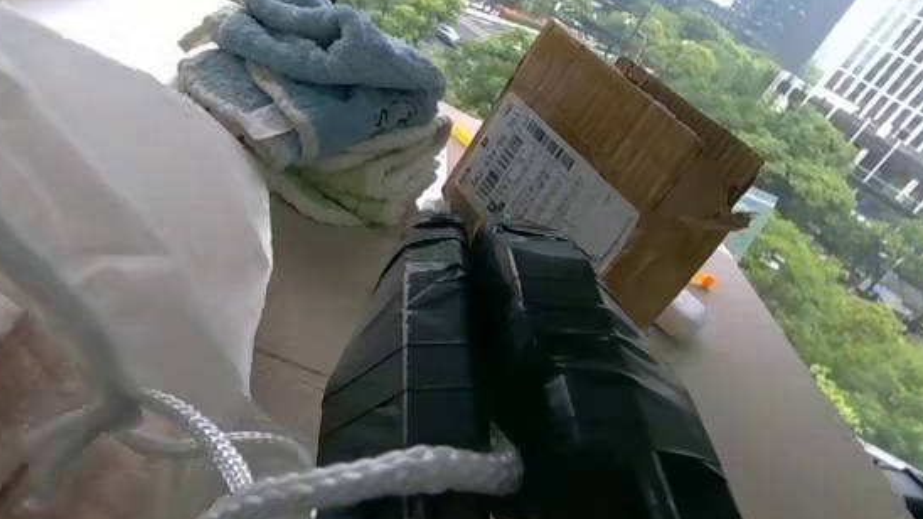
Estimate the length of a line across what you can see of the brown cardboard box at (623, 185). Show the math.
Physical size ~ 15.5 cm
Edges: (497, 105), (718, 245)
Size in the image = sqrt((718 - 497)**2 + (245 - 105)**2) = 262 px
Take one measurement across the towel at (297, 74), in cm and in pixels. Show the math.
Physical size ~ 11.0 cm
Edges: (225, 19), (377, 136)
Size in the image = sqrt((377 - 225)**2 + (136 - 19)**2) = 192 px
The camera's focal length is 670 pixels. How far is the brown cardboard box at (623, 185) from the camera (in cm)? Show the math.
Depth = focal length * physical size / size in the image = 670 * 15.5 / 262 = 39.6 cm
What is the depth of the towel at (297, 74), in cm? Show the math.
Depth = focal length * physical size / size in the image = 670 * 11.0 / 192 = 38.4 cm
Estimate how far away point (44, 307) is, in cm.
11.3
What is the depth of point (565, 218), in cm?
37.4
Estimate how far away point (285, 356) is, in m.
0.255
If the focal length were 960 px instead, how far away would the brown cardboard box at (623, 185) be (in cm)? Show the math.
Depth = focal length * physical size / size in the image = 960 * 15.5 / 262 = 56.8 cm
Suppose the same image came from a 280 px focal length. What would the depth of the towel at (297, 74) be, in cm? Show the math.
Depth = focal length * physical size / size in the image = 280 * 11.0 / 192 = 16.0 cm
